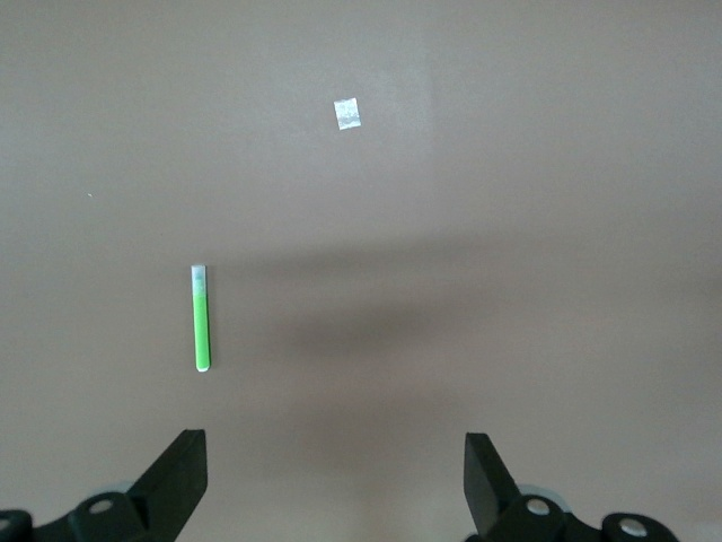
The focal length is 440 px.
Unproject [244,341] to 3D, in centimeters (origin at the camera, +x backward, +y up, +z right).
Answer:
(-53.3, -8.0, -14.7)

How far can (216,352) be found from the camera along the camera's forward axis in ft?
1.757

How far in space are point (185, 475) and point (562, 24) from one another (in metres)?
0.518

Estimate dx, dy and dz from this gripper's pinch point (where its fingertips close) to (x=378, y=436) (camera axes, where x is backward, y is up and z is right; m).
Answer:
(-0.397, -0.144, 0.028)

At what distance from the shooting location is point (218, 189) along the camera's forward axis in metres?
0.486

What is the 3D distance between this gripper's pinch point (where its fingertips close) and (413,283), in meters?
0.364

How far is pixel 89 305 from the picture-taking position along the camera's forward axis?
1.700ft

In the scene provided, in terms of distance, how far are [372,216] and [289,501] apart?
397mm

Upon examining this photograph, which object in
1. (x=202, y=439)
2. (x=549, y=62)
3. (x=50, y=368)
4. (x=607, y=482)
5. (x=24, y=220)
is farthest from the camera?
(x=607, y=482)

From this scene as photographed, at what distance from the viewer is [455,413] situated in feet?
1.827

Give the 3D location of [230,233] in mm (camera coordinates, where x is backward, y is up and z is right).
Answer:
(-500, 49, -153)

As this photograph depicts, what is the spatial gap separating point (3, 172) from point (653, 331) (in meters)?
0.779

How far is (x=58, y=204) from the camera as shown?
48.8 cm

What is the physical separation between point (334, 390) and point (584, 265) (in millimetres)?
338

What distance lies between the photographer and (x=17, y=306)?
1.697 feet

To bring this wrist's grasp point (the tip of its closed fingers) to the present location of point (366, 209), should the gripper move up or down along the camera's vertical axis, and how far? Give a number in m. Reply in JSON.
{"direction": "up", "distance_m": 0.137}

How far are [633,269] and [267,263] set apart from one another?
0.433 meters

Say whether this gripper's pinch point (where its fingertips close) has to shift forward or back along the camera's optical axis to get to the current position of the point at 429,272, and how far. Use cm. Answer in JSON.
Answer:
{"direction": "forward", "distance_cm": 35.1}

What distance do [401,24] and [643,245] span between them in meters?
0.372

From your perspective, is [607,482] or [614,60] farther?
[607,482]

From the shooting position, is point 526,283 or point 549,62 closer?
point 549,62

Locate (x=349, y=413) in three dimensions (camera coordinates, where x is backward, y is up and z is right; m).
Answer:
(-0.555, -0.175, -0.020)

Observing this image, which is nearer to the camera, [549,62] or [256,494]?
[549,62]

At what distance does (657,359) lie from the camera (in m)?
0.546

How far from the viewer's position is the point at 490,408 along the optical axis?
0.556m

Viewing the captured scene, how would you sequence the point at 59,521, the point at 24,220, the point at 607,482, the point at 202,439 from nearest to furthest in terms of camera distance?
the point at 59,521, the point at 202,439, the point at 24,220, the point at 607,482

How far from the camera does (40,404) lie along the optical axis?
549 mm
